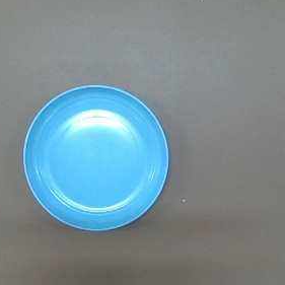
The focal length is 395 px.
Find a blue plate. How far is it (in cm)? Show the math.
Location: (96, 156)
Edges: (23, 158), (169, 158)
Size in the image = 169 − 23 = 146 px
True size ≈ 19.8 cm
Depth = focal length × true size ÷ size in the image = 395 × 19.8 ÷ 146 = 53.6 cm
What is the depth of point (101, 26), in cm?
53.2
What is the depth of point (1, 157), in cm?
56.2
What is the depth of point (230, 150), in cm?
55.1
